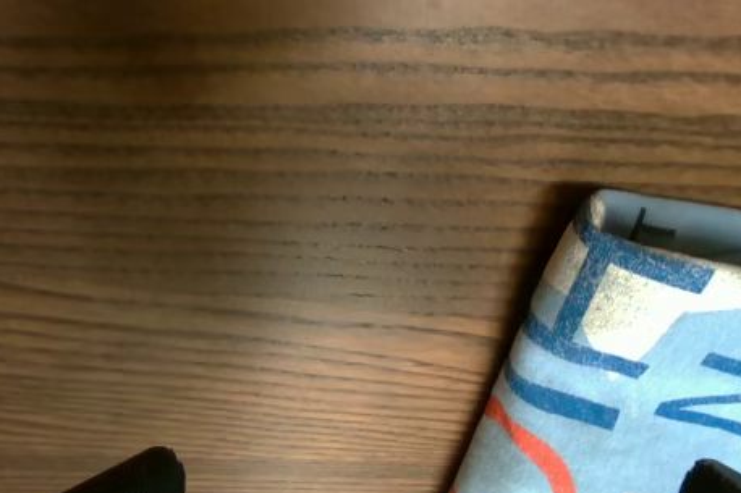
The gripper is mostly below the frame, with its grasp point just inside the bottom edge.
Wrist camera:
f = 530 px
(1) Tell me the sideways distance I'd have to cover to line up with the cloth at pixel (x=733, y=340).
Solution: right 81 millimeters
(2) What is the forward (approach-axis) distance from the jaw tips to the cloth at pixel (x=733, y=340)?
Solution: approximately 50 millimeters
